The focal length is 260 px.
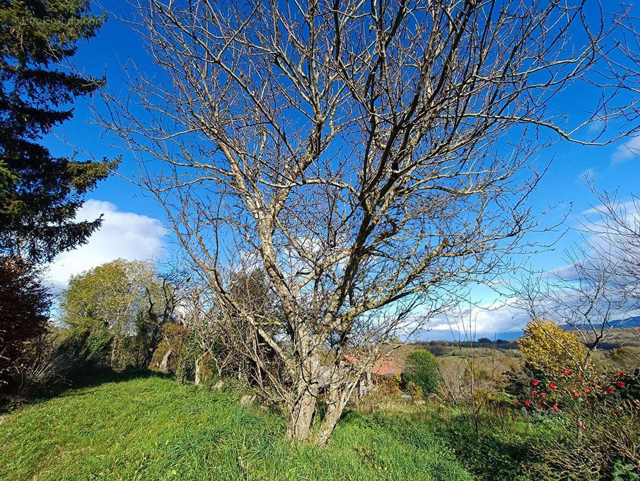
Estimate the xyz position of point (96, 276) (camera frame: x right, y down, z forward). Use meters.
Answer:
(-18.09, 2.94, 21.25)

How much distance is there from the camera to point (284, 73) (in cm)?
294

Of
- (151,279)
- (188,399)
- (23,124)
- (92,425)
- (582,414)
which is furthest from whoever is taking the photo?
(151,279)

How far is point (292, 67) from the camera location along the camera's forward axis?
9.29ft

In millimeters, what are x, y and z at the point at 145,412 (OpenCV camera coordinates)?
(-3546, 3490, 5344)

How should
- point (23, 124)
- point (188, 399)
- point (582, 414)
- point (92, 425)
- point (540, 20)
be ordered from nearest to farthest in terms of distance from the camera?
point (540, 20) → point (582, 414) → point (92, 425) → point (188, 399) → point (23, 124)

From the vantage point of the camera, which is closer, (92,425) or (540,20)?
(540,20)

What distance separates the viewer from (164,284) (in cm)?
1419

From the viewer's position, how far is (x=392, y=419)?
7.56 meters

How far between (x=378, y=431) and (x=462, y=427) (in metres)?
2.48

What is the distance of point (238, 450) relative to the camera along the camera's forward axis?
9.82 ft

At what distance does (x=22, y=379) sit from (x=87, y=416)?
262cm

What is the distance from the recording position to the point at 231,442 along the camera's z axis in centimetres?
315

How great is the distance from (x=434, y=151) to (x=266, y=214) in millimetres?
2295

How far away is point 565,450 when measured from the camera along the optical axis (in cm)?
300

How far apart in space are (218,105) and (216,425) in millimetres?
4543

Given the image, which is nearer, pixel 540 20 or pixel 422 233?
pixel 540 20

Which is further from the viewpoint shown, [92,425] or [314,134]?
[92,425]

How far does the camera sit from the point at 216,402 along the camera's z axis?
6.10m

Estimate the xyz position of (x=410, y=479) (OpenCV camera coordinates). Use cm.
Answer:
(111, 293, 322)

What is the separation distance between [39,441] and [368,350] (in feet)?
16.7

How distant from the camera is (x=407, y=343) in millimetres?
4492

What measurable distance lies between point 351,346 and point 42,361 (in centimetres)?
819
